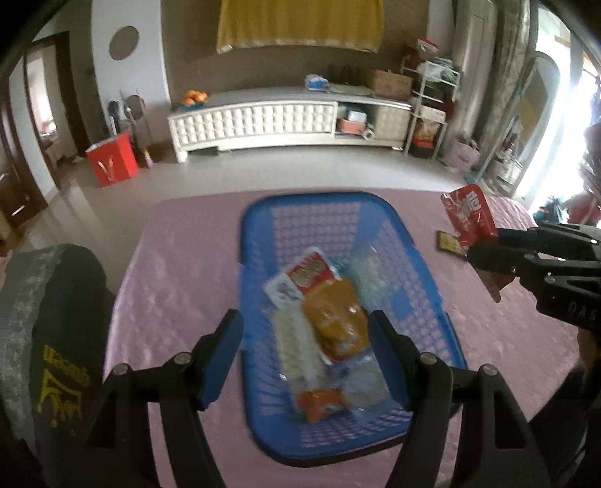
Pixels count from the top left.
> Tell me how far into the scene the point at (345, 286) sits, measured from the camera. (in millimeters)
266 millimeters
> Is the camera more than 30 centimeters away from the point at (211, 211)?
yes
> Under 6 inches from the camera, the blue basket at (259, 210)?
no
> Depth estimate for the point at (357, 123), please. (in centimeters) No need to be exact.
143 centimeters
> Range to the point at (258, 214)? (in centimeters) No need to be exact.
26 centimeters
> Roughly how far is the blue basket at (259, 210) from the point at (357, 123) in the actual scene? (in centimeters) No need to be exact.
152 centimeters
